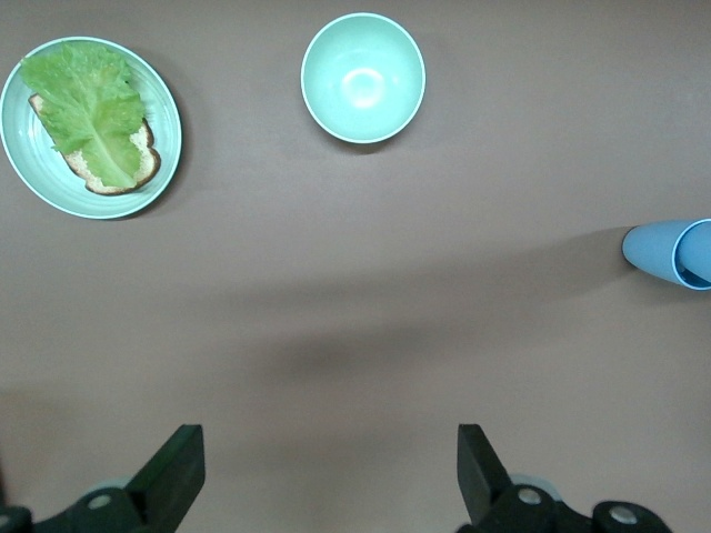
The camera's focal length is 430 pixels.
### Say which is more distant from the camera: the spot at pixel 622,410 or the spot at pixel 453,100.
The spot at pixel 622,410 is the more distant one.

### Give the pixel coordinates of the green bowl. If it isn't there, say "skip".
364,79

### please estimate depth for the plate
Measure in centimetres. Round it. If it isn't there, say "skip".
It's about 50 cm away.

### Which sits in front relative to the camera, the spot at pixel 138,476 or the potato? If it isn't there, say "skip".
skip

